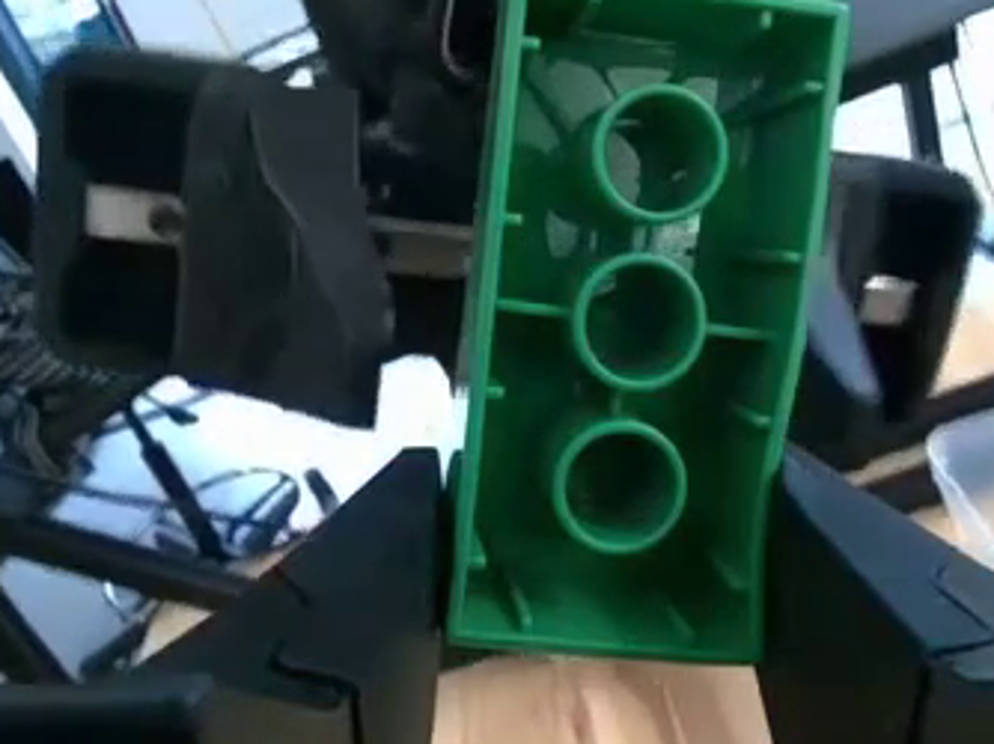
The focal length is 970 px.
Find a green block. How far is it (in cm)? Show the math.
Position in the image: (668, 75)
Edge pixels: (469, 295), (802, 340)
Size in pixels = √((802 - 469)² + (340 - 295)²) = 336 px
Real size ≈ 3.4 cm
Depth = focal length · real size / size in pixels = 970 · 3.4 / 336 = 9.8 cm
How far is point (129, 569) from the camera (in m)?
0.54
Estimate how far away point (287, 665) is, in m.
0.06
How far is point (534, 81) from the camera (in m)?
0.10
